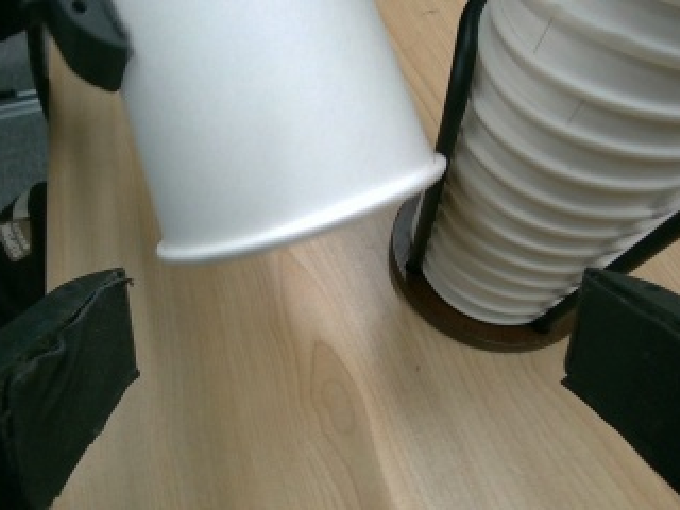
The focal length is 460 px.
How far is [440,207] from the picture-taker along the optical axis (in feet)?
0.63

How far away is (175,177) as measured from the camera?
10.6 centimetres

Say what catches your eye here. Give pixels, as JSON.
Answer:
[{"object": "black wire holder", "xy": [464, 328]}]

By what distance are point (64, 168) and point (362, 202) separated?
0.832 feet

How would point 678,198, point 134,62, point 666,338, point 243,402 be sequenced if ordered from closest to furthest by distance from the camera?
point 666,338, point 134,62, point 678,198, point 243,402

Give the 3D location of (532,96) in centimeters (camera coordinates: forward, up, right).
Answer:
(12.8, 4.3, 5.2)

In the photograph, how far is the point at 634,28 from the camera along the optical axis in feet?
0.33

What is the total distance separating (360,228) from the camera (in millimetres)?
264

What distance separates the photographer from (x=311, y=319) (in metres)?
0.23

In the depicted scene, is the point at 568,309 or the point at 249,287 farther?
the point at 249,287

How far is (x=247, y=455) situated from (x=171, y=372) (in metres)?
0.05

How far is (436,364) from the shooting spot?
0.22m

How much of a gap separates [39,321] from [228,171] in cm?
5.1

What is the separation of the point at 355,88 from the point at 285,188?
0.092ft

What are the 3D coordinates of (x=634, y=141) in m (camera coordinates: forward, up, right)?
(0.122, 0.029, 0.074)

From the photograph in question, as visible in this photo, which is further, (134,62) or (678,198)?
(678,198)

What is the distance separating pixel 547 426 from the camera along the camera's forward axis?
21.1 centimetres

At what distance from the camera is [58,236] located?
25.3 cm
